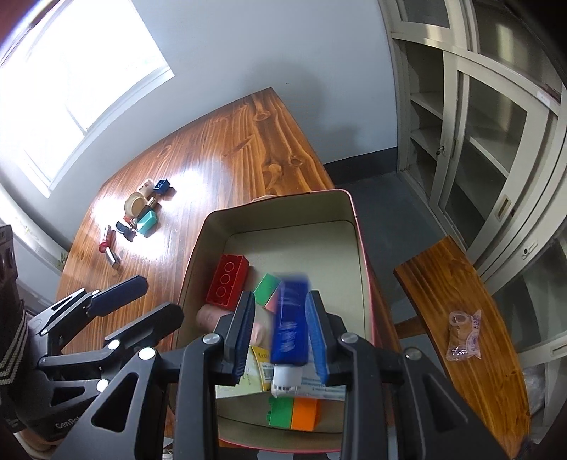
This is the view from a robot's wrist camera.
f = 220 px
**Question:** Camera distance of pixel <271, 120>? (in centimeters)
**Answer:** 49.8

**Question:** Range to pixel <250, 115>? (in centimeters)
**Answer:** 56.6

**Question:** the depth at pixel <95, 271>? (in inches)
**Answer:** 16.4

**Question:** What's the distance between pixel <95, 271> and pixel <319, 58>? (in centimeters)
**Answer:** 110.2

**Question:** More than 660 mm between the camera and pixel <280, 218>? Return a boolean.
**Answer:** False

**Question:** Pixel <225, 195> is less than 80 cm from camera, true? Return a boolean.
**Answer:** True

